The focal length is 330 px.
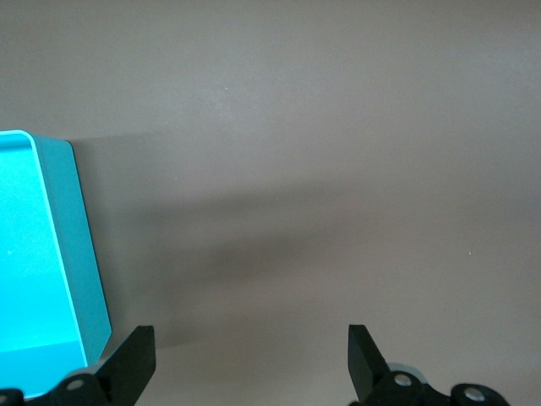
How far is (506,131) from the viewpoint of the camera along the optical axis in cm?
49.8

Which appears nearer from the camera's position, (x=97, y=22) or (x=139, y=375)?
(x=139, y=375)

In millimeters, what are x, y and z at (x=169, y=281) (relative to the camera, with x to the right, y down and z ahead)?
(-157, 113, 495)

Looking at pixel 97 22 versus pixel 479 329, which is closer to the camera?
pixel 97 22

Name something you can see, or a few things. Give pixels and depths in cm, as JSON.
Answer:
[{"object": "blue tray", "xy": [79, 253], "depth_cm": 42.7}]

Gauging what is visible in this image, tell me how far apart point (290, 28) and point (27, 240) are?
0.467 metres

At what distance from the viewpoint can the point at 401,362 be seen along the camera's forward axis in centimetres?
56.4

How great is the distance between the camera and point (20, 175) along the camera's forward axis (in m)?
0.438

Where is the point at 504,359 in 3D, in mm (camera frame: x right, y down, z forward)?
(416, 274, 585)

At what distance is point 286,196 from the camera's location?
0.484 meters

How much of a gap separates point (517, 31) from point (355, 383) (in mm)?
564

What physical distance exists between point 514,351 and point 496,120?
0.412 m

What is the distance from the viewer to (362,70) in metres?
0.458

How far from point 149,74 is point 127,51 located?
0.038 metres

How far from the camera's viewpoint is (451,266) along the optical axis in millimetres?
535

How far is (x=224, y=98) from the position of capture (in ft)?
1.466

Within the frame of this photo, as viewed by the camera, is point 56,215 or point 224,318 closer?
point 56,215

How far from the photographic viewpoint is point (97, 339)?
44.6 cm
